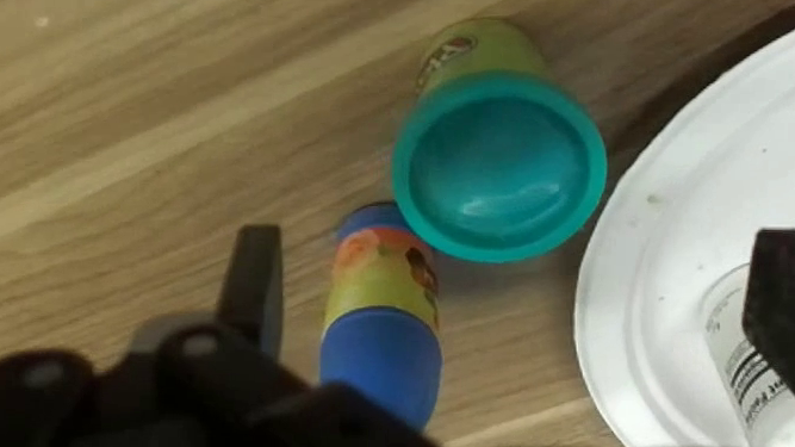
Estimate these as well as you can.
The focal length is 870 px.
direction to move the white bottle to reach the teal lid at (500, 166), left or right: left
For the teal lid versus the white bottle in the camera frame, the vertical direction is up.
